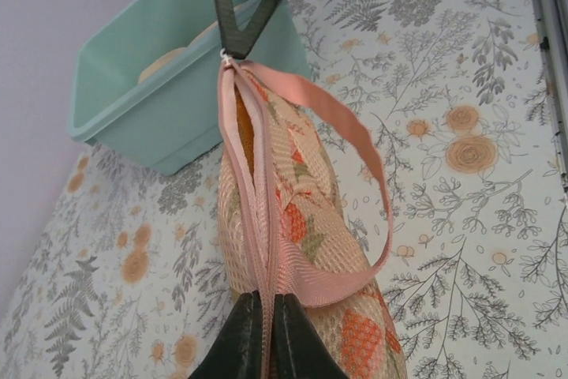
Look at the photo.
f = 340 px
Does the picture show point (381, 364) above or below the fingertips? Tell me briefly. Point (381, 364) appears below the fingertips in the picture.
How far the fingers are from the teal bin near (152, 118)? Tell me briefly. About 33.4cm from the teal bin near (152, 118).
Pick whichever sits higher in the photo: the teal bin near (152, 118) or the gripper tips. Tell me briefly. In the photo, the teal bin near (152, 118) appears higher than the gripper tips.
